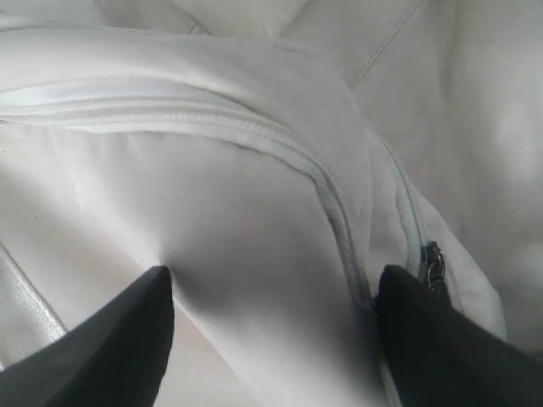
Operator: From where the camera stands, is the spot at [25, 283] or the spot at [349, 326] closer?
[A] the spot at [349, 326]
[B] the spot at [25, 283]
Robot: [A]
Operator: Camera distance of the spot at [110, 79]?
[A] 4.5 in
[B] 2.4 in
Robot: [A]
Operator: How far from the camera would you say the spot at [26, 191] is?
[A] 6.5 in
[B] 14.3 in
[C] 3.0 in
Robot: [A]
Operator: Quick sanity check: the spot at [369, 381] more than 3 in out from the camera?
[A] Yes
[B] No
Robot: [A]
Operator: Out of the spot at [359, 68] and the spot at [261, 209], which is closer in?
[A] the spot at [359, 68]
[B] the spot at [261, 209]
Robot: [B]
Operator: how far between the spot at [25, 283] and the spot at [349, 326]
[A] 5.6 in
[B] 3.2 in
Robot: [A]
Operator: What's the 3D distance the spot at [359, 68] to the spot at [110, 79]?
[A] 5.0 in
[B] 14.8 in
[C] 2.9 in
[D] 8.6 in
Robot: [D]
